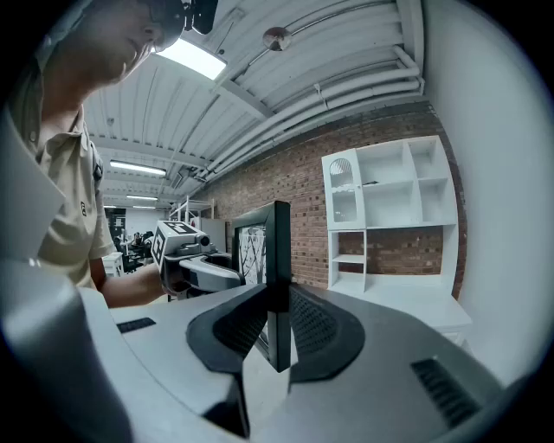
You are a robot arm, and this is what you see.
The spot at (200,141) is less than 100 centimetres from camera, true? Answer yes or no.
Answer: No.
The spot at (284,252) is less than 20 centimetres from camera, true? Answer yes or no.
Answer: Yes.
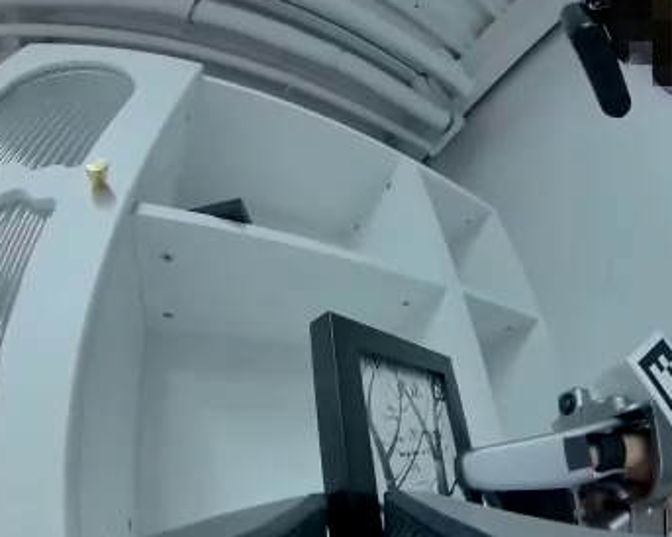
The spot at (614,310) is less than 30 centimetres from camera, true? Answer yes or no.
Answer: No.
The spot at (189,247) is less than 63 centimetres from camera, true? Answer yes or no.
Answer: Yes.
